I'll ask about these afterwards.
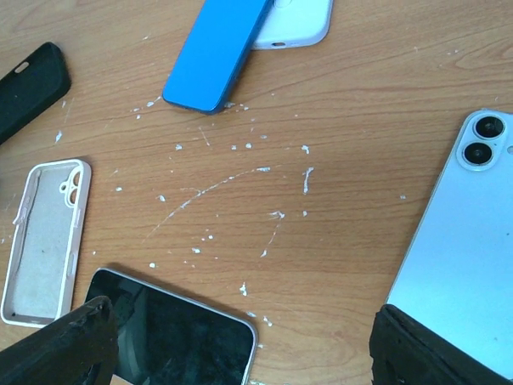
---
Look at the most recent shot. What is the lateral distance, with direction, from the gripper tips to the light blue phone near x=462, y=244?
right by 5.0 inches
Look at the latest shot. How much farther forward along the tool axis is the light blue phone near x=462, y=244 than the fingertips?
about 3.5 inches
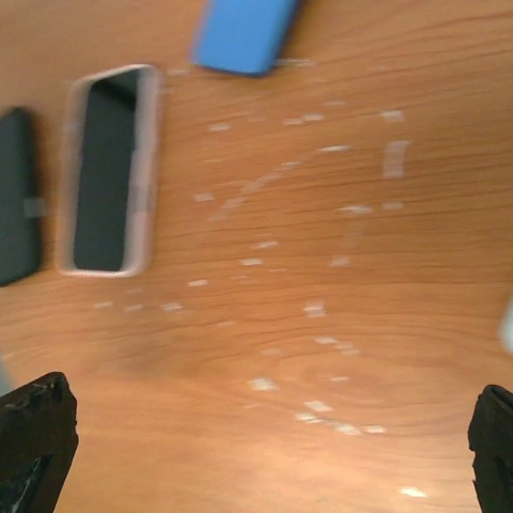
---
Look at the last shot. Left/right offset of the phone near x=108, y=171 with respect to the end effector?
left by 4.7 inches
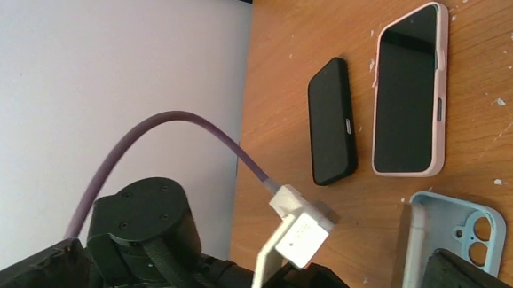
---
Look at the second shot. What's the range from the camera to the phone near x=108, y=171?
about 11.7 inches
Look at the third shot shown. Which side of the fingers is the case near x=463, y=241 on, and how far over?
right by 5.8 inches
